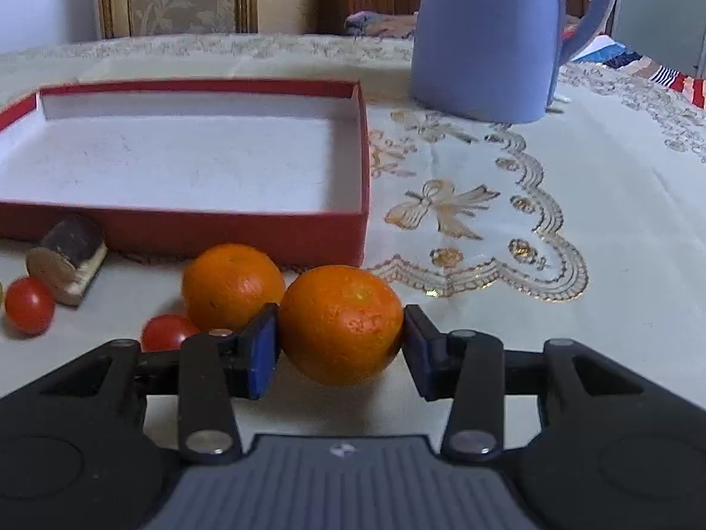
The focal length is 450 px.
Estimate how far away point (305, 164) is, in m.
0.31
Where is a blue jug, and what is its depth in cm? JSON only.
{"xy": [489, 48], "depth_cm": 37.3}
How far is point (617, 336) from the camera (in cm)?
18.1
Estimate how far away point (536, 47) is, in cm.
37.2
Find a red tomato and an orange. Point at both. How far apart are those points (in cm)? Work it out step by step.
Red tomato: at (30, 307), depth ≈ 16.4 cm
Orange: at (341, 318), depth ≈ 12.2 cm
Gap across the image ≈ 14.1 cm
Depth gap = 16.4 − 12.2 = 4.2 cm
Total distance = √(gap across the image² + depth gap²) = √(14.1² + 4.2²) = 14.7 cm
